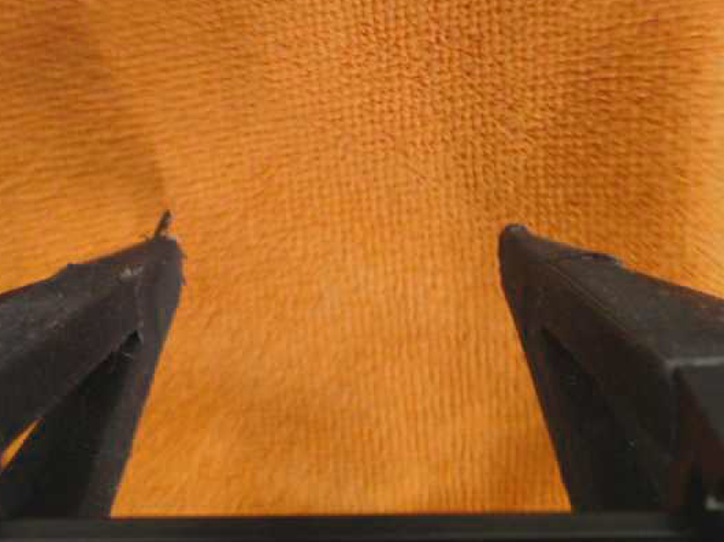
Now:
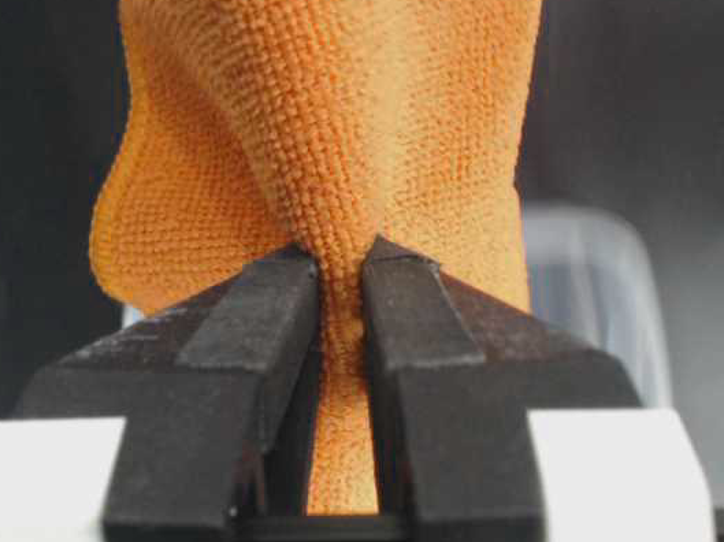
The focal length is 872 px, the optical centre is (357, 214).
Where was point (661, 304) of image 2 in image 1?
out of view
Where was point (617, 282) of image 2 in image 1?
out of view
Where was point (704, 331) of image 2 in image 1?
out of view
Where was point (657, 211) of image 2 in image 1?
out of view
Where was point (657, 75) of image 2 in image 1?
out of view
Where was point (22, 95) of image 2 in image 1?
out of view
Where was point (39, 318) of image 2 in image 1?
out of view
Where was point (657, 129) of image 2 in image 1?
out of view
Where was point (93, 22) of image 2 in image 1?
out of view
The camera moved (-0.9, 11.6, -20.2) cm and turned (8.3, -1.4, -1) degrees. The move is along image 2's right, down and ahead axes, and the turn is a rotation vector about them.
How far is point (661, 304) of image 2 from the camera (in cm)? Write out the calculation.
Same point in image 1: out of view, so can't triangulate
Depth by eye ≈ 40.2 cm
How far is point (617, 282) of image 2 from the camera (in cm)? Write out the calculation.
Same point in image 1: out of view, so can't triangulate
Depth by eye ≈ 39.1 cm
